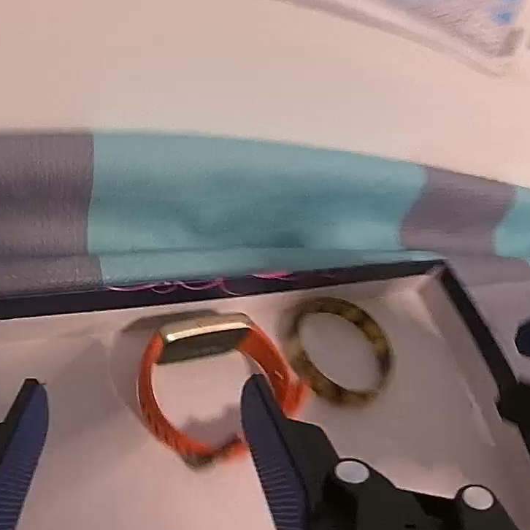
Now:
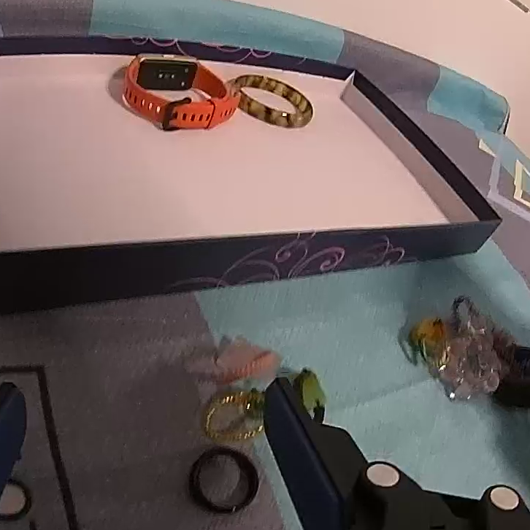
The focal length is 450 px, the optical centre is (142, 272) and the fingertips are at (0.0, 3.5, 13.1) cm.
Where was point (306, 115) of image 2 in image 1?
[384, 367]
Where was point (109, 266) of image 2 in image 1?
out of view
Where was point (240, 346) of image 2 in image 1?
out of view
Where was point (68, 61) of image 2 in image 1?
[56, 321]
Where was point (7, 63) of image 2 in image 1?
out of view
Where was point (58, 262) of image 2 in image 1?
out of view
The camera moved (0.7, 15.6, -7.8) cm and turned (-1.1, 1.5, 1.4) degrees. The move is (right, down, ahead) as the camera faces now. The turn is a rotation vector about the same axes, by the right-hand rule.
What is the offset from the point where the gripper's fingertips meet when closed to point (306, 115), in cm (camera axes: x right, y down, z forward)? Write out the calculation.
Same point in image 1: (384, 367)
Lens distortion: too large to triangulate
Depth ≈ 28.4 cm
Right of the camera ≈ 11.4 cm
Down from the camera ≈ -10.9 cm
Offset = (right, down, depth) − fingertips = (11.4, -10.9, 28.4) − (0.0, 3.5, 13.1) = (11.4, -14.4, 15.3) cm
Between the fingers? no
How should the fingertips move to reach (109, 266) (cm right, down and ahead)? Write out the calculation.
Same point in image 1: out of view, so can't triangulate
Depth ≈ 14.9 cm
Right of the camera = (x − centre x) × depth / focal length = (109 − 142) × 14.9 / 450 = -1.1 cm
Down from the camera = (y − centre y) × depth / focal length = (266 − 272) × 14.9 / 450 = -0.2 cm
Offset = (right, down, depth) − fingertips = (-1.1, -0.2, 14.9) − (0.0, 3.5, 13.1) = (-1.1, -3.7, 1.8) cm
Between the fingers? no
